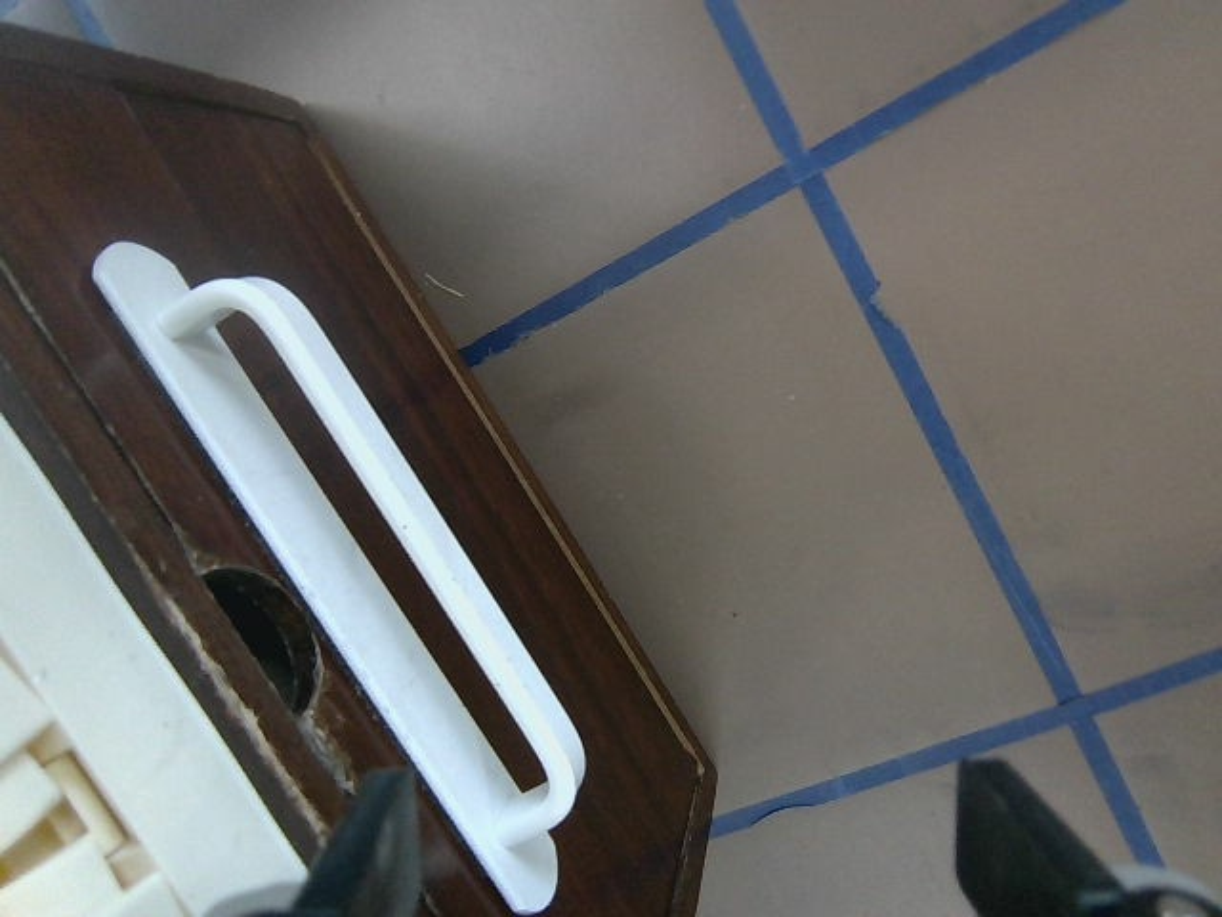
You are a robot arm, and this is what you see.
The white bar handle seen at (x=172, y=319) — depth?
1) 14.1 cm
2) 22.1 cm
2
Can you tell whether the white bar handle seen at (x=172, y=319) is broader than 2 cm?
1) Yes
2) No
1
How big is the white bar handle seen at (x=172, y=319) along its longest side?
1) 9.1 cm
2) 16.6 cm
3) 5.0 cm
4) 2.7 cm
2
